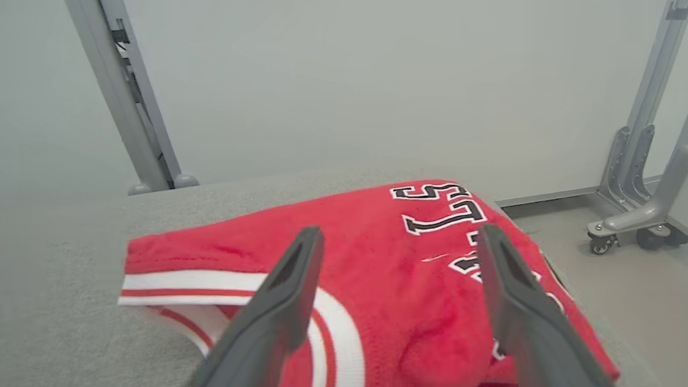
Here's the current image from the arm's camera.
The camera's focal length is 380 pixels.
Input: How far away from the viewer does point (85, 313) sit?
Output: 285 mm
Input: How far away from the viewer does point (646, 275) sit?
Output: 679 mm
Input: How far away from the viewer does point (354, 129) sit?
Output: 717 mm
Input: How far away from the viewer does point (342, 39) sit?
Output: 646 mm
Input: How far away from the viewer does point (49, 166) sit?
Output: 673 mm
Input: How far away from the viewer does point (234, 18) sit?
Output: 618 mm
